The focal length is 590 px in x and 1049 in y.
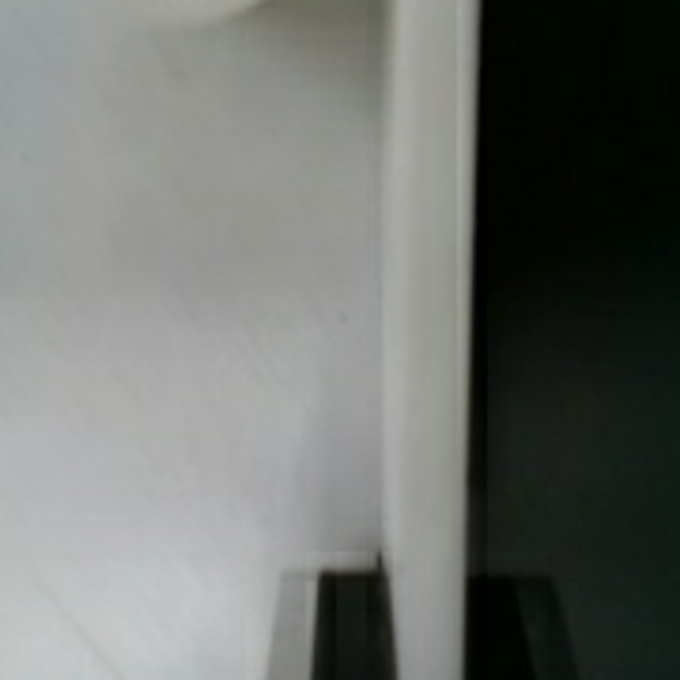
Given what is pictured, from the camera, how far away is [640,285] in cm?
12.2

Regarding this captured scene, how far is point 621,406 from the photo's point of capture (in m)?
0.126

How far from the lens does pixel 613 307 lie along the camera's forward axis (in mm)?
123

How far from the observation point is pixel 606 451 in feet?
0.419
